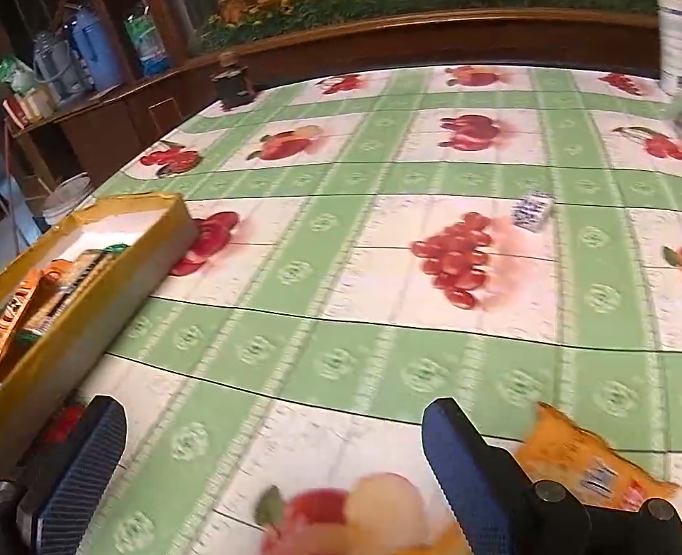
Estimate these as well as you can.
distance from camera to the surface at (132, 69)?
About 142.3 cm.

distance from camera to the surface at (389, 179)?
About 37.2 cm.

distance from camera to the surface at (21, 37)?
About 153.8 cm.

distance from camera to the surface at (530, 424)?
About 18.2 cm.

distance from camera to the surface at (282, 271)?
About 30.5 cm.

